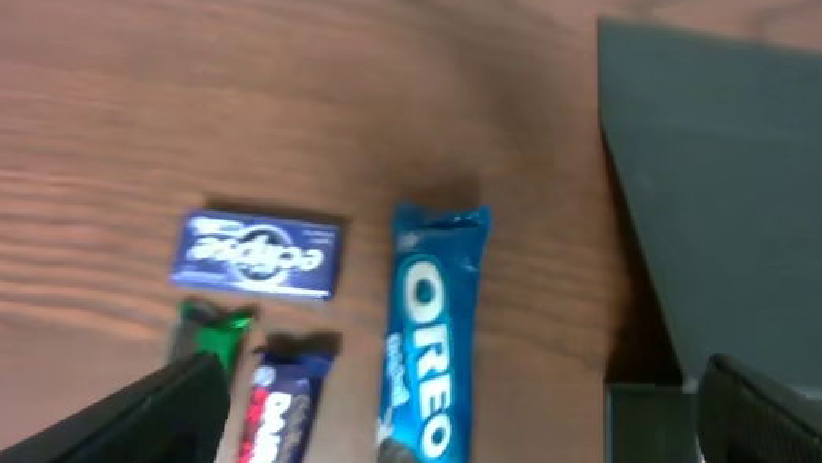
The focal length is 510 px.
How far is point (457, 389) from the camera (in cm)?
23.2
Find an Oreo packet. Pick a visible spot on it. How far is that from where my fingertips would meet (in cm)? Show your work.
Where the fingertips would meet: at (453, 380), depth ≈ 9.5 cm
Oreo packet: at (424, 424), depth ≈ 22.3 cm
Forward = object depth − fingertip depth = 22.3 − 9.5 = 12.8 cm
Right of the fingertips ≈ -1.4 cm
Down from the fingertips ≈ 6.5 cm
Total distance = √(forward² + right² + down²) = √(12.8² + (-1.4)² + 6.5²) = 14.4 cm
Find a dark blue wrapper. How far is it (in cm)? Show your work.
Pixel: (287, 380)
Edges: (247, 408), (310, 427)
Size in the image = √((310 − 247)² + (427 − 408)²) = 66 px
Real size ≈ 3.1 cm
Distance from the camera = focal length × real size / size in the image = 510 × 3.1 / 66 = 24.0 cm
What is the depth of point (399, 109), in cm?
31.1
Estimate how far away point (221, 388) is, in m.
0.10
